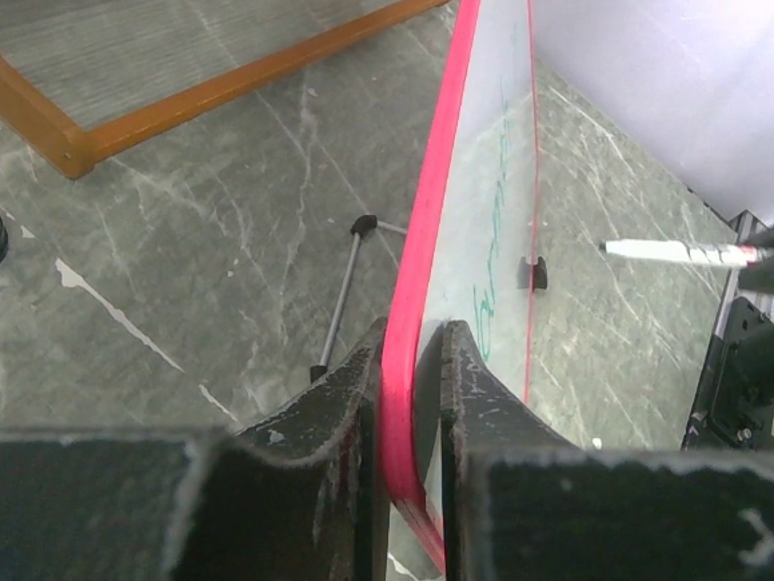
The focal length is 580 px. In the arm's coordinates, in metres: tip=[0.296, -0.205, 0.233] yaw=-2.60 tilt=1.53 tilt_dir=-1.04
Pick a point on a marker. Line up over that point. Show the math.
Marker: pixel (731, 257)
Going straight down, the gripper lands at: (421, 331)
Offset right in the picture ≈ 0.157 m
Offset up in the picture ≈ 0.086 m
Picture right, in the arm's axes = (cos(yaw), sin(yaw)) = (cos(-2.60), sin(-2.60)) = (-0.857, -0.516)
Picture up, in the arm's axes = (-sin(yaw), cos(yaw)) = (0.516, -0.857)
Move = offset right × picture right + offset up × picture up = 0.157 × (-0.857, -0.516) + 0.086 × (0.516, -0.857) = (-0.090, -0.155) m
Target = tip + move = (0.296, -0.205) + (-0.090, -0.155) = (0.206, -0.360) m
Distance to move = √((-0.090)² + (-0.155)²) = 0.179 m
Lined up to begin with (within 0.02 m)? 0.179 ≥ 0.02, so no
